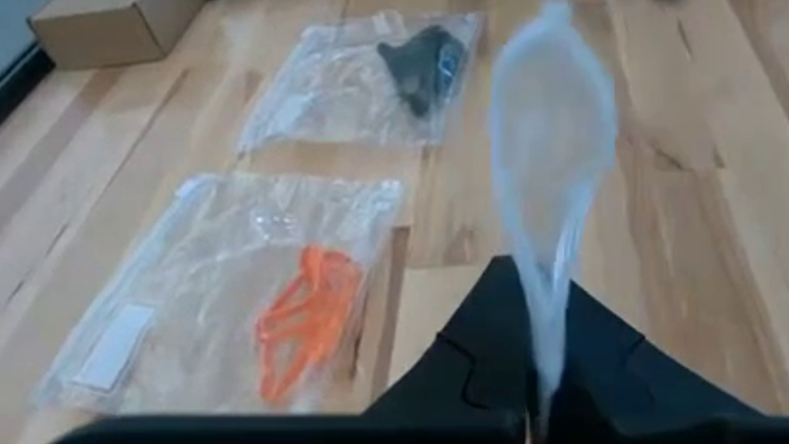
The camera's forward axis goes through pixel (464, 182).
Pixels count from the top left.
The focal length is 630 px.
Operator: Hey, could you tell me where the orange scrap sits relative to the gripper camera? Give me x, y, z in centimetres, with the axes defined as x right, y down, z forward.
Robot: (-8.3, 7.3, 31.1)
